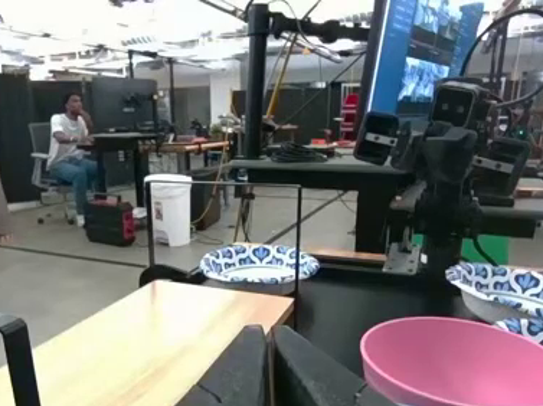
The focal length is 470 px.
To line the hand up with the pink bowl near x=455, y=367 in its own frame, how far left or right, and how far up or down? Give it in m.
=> The gripper should go 0.193 metres right and 0.171 metres down.
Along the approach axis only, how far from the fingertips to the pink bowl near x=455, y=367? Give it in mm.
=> It's 258 millimetres.
